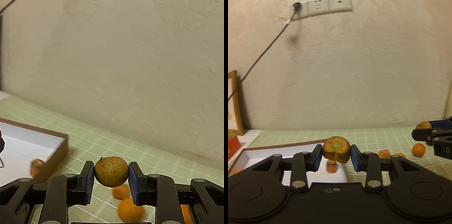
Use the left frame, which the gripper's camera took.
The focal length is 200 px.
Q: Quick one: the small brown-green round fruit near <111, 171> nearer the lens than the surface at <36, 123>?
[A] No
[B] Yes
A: [B] Yes
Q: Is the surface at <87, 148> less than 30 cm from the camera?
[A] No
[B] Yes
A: [A] No
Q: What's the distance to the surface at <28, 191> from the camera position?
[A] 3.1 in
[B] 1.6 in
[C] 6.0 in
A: [A] 3.1 in
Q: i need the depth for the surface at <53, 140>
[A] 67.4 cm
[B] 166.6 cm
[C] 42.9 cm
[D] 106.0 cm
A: [C] 42.9 cm
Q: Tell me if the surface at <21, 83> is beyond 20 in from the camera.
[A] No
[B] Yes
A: [B] Yes
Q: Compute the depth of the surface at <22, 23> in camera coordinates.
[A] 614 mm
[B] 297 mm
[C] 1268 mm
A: [A] 614 mm
